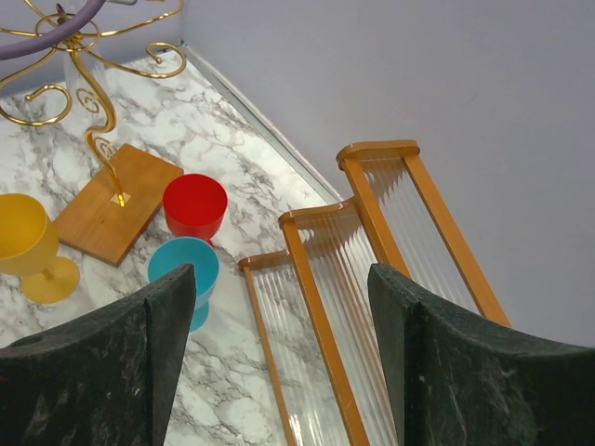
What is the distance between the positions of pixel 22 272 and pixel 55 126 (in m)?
0.365

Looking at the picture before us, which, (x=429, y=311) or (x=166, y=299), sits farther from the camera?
(x=166, y=299)

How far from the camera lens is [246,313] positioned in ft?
1.948

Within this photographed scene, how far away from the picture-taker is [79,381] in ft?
0.222

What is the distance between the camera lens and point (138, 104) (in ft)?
2.462

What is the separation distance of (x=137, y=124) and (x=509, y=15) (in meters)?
0.645

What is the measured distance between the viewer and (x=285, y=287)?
0.633m

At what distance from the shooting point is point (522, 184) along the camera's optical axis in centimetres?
49.5

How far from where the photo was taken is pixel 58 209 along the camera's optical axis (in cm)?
59.7

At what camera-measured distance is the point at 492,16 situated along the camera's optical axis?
1.388ft

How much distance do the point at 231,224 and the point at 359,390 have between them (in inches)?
13.96

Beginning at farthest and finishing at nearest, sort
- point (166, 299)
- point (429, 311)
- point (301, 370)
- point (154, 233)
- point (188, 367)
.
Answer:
point (154, 233) → point (301, 370) → point (188, 367) → point (166, 299) → point (429, 311)

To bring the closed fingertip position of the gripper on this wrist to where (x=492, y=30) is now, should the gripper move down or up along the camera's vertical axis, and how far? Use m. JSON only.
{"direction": "up", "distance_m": 0.249}

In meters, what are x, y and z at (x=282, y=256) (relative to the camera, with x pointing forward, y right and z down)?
(0.622, -0.029, 0.055)

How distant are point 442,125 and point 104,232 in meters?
0.545

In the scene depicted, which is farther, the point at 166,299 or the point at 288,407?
the point at 288,407

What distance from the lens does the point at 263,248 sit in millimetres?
660

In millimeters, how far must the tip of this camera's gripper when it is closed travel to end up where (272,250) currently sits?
517

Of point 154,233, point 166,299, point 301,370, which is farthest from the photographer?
point 154,233

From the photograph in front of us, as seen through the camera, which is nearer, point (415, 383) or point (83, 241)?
point (415, 383)

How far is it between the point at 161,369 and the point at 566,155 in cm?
51.0

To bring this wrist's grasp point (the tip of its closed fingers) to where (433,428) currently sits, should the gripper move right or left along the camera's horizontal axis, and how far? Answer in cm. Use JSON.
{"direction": "right", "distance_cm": 3.8}

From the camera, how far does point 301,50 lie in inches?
25.88

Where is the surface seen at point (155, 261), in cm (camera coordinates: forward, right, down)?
(43.5, -17.1, 4.4)

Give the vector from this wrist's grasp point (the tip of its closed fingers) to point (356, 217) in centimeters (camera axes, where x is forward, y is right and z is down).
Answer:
(41.7, 9.5, -2.9)

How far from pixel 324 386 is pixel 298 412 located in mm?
56

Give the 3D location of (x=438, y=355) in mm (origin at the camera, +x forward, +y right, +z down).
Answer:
(80, 30, 29)
